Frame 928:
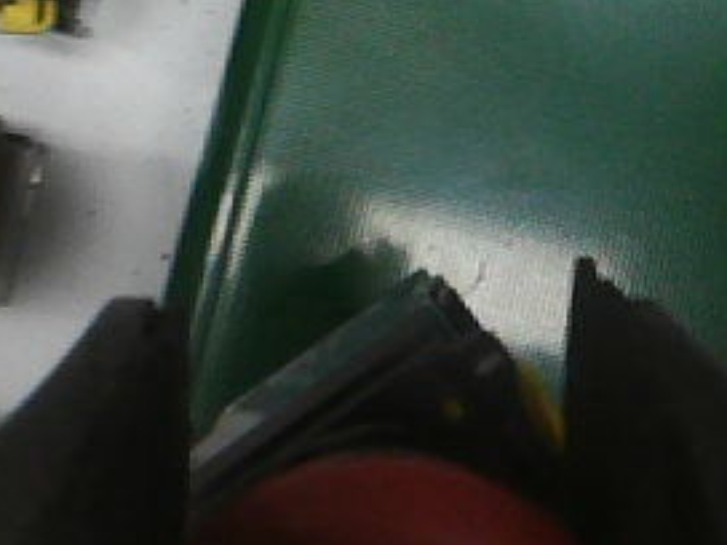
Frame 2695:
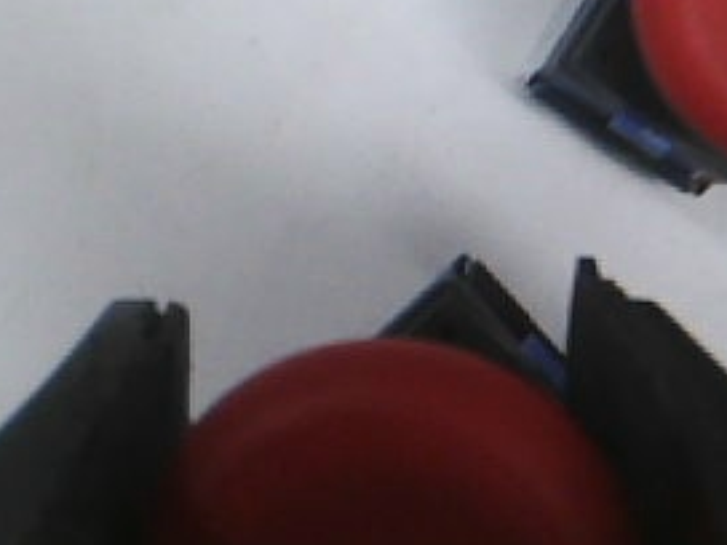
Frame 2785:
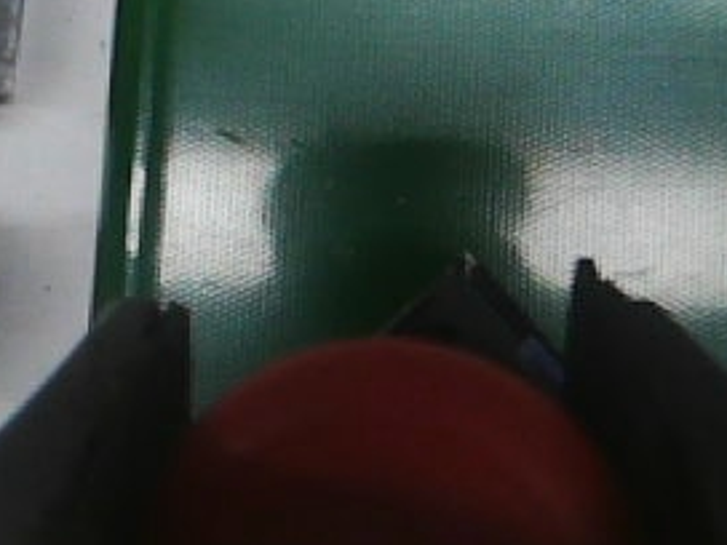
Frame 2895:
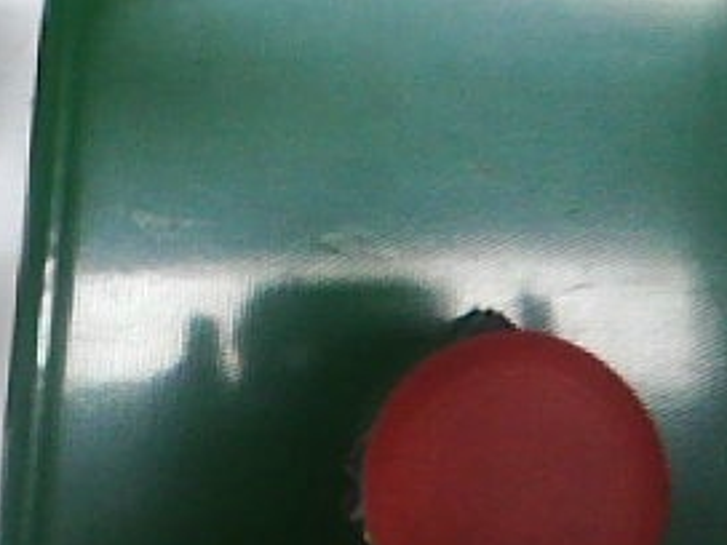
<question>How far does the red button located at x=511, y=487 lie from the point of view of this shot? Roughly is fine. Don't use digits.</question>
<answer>One hundred fifty-three millimetres.</answer>
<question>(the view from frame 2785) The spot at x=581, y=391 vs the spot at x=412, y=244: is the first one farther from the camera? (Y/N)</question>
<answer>N.</answer>
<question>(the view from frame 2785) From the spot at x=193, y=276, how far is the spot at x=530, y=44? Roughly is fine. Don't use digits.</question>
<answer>Sixty-three millimetres.</answer>
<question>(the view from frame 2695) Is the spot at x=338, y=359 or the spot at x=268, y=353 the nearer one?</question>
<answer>The spot at x=338, y=359.</answer>
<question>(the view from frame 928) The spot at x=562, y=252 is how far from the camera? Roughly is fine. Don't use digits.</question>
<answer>Two hundred thirty-two millimetres.</answer>
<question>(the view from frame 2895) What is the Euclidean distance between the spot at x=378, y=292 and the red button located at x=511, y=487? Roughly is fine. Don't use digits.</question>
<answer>Ninety-two millimetres.</answer>
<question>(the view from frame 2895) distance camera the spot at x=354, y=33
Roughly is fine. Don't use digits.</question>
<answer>Two hundred forty-one millimetres.</answer>
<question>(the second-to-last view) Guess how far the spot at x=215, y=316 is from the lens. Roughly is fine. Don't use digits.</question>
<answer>Two hundred five millimetres.</answer>
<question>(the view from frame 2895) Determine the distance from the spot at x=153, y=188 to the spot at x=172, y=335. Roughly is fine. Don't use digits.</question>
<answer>Twenty-seven millimetres.</answer>
